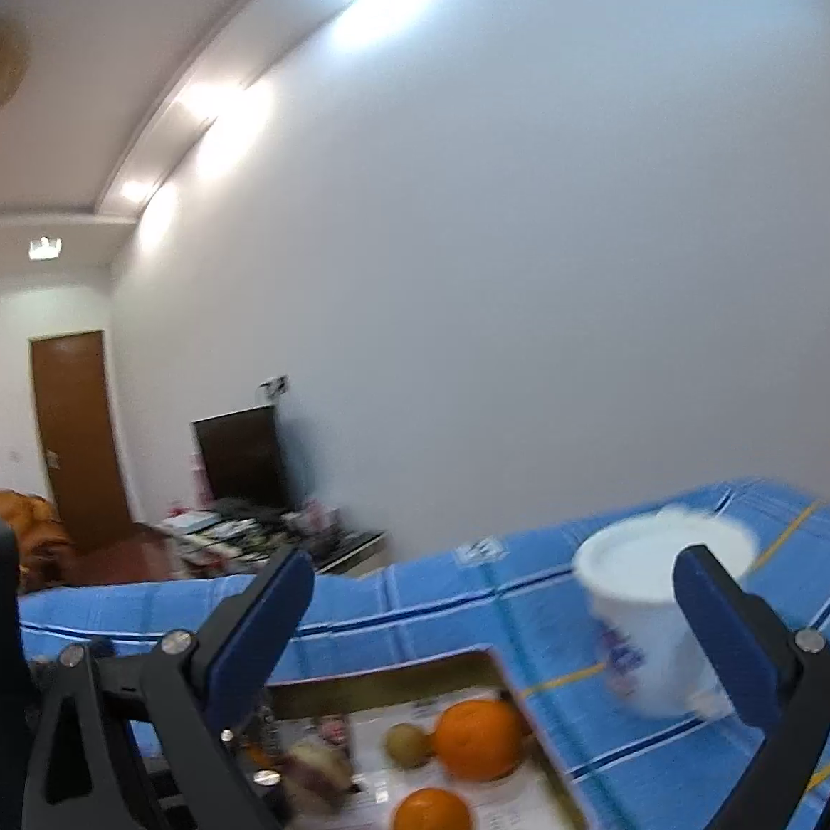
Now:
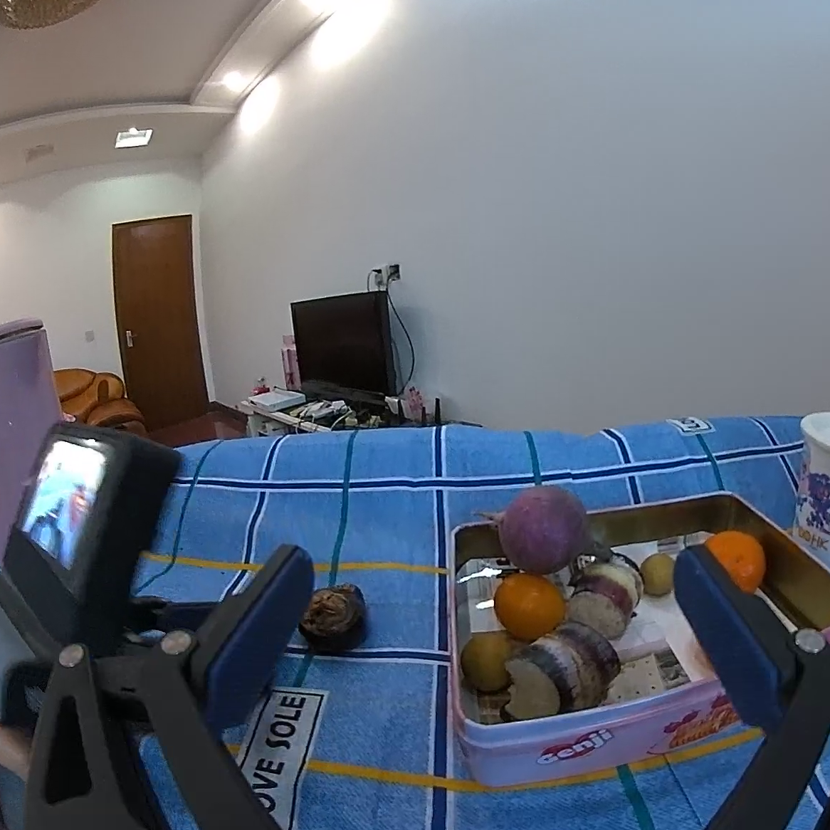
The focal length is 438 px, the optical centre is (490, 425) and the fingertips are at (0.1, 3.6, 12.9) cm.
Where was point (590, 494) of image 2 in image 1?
[347, 650]
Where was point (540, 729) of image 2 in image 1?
out of view
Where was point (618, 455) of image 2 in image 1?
[380, 602]
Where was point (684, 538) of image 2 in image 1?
[446, 697]
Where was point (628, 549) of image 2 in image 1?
[376, 712]
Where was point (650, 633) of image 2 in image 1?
[369, 813]
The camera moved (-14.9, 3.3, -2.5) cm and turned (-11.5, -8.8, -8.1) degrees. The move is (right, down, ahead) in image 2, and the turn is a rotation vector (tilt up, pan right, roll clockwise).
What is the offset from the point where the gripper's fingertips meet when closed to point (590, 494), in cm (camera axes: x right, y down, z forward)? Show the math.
In image 1: (347, 650)
Lens distortion: too large to triangulate
Estimated depth: about 33.1 cm
Right of the camera: about 7.8 cm
Down from the camera: about 5.3 cm
From the fingertips = (right, down, depth) - fingertips = (7.8, 5.3, 33.1) - (0.1, 3.6, 12.9) = (7.7, 1.7, 20.2) cm
If I closed now, would that point be between the fingertips? no
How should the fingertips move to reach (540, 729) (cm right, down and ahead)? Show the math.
In image 1: out of view, so can't triangulate
Estimated depth: about 12.5 cm
Right of the camera: about 1.7 cm
Down from the camera: about 10.6 cm
From the fingertips = (right, down, depth) - fingertips = (1.7, 10.6, 12.5) - (0.1, 3.6, 12.9) = (1.6, 7.0, -0.4) cm
If I closed now, would that point be between the fingertips? no
